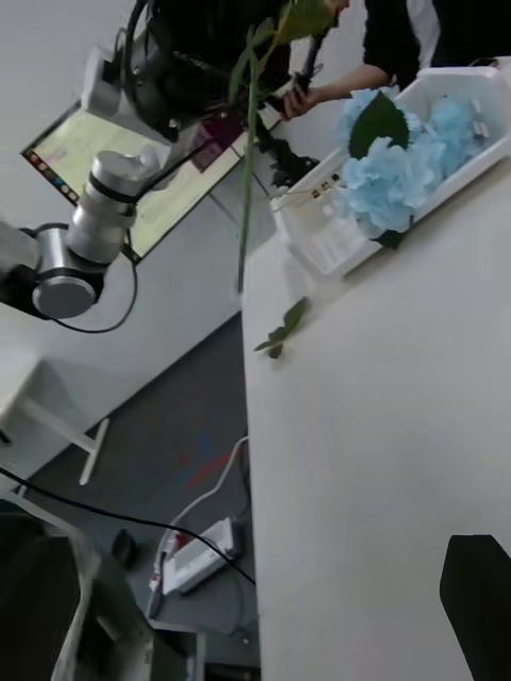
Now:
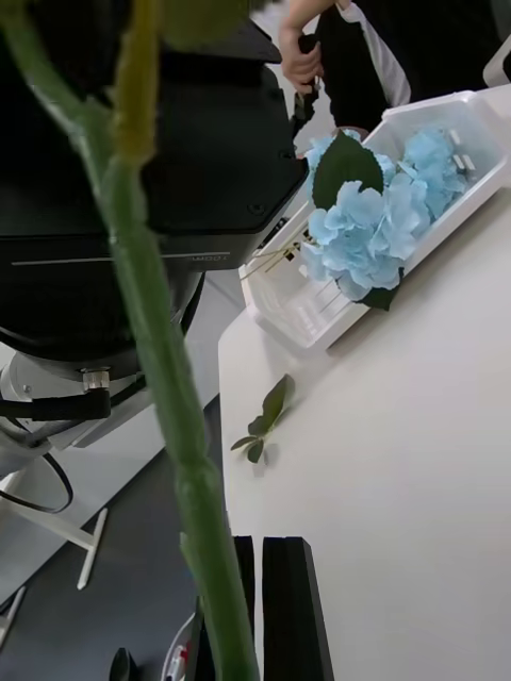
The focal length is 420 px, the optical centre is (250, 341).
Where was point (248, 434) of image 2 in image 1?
[268, 340]
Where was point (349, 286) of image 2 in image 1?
[367, 226]
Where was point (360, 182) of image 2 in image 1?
[389, 139]
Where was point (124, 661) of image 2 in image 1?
[125, 538]
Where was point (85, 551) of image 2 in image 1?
[87, 453]
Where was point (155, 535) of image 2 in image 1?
[155, 444]
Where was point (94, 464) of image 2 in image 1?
[100, 377]
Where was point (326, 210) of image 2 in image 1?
[358, 159]
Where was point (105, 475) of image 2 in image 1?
[110, 388]
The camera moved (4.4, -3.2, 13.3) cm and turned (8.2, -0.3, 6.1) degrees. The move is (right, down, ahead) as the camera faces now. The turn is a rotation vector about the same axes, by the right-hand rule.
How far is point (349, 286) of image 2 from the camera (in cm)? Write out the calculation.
Match in image 1: (367, 226)
Lens distortion: small
Without the rotation = (367, 226) rotated by (-8.2, 0.3, -6.1) degrees = (356, 277)
Disparity in y = 277 - 286 = -9 px, too small to triangulate
Estimated depth ≈ 51.6 cm
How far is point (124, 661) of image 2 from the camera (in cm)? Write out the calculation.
Match in image 1: (125, 538)
Lens distortion: small
Without the rotation = (125, 538) rotated by (-8.2, 0.3, -6.1) degrees = (144, 630)
Disparity in y = 630 - 661 = -31 px
Pixels from centre = 630 - 341 = 289 px
Depth = (focal length · move down - pixels from centre · move ahead) / disparity = (420 · (-3.2) - 289 · 13.3) / (-31) = (-1344 - 3843.7) / (-31) = -5187.7 / (-31) = 167.3 cm
